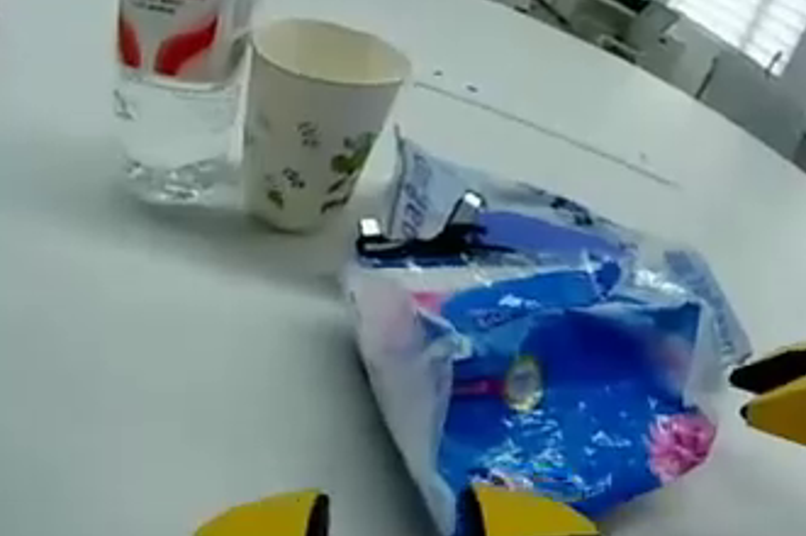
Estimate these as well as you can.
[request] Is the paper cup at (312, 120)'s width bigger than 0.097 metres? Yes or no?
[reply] No
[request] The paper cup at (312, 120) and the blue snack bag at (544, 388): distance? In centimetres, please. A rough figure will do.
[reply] 13 centimetres
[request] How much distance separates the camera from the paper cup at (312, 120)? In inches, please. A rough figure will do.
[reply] It's about 7 inches away.
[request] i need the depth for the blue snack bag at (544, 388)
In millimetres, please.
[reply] Looks like 168 millimetres.
